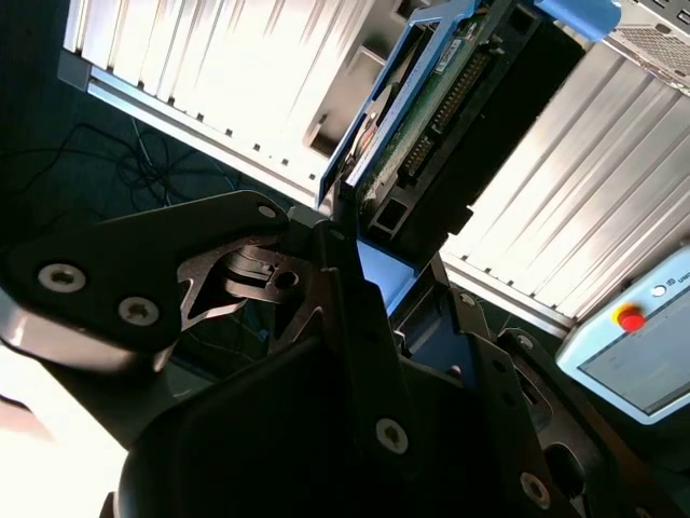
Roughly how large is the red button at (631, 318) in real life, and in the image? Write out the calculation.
Real span ≈ 3.5 cm
Opposite edges: (621, 306), (639, 328)
Span in the image = √((639 - 621)² + (328 - 306)²) = 28 px
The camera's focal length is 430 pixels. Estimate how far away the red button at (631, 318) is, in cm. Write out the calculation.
Distance = focal length · real span / span in the image = 430 · 3.5 / 28 = 53.8 cm
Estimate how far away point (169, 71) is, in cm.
51.2
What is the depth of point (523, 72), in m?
0.114
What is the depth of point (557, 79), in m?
0.114
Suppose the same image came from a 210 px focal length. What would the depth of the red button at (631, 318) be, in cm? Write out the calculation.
Distance = focal length · real span / span in the image = 210 · 3.5 / 28 = 26.2 cm
